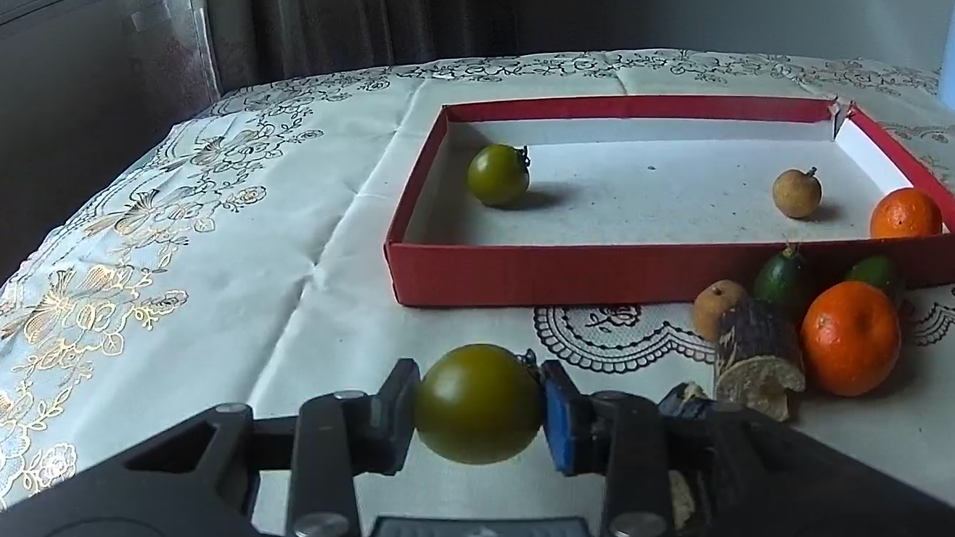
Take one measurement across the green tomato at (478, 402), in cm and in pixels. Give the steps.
True size ≈ 3.1 cm
Opposite edges: (478, 344), (478, 464)
Apparent size = 464 - 344 = 120 px
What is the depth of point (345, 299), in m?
0.25
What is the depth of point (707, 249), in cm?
20.7
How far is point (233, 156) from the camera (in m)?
0.44
